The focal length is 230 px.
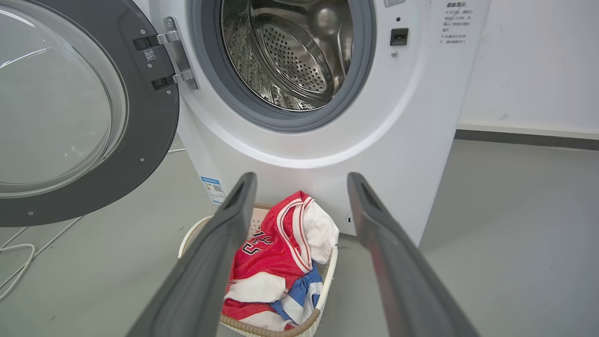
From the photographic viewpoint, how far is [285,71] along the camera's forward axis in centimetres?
80.8

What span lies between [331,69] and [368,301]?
66.2 centimetres

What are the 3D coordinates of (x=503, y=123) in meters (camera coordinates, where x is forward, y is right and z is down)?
(0.832, 0.768, -0.157)

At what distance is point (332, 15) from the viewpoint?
26.15 inches

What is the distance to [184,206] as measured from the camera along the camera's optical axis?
32.57 inches

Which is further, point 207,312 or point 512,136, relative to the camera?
point 512,136

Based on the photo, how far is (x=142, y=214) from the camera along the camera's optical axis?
0.83 m

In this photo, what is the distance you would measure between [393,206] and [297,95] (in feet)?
1.61

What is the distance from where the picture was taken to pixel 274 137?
513mm

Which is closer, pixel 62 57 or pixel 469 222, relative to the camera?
pixel 62 57

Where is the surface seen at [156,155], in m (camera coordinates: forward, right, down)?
(0.498, -0.304, -0.022)

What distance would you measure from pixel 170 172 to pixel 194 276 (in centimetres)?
109.3

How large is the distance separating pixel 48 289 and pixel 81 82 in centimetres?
65.5

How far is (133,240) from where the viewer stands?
72.9cm

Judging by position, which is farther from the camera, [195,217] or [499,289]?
[195,217]

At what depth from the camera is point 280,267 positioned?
500mm

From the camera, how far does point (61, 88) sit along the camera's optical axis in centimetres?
35.6
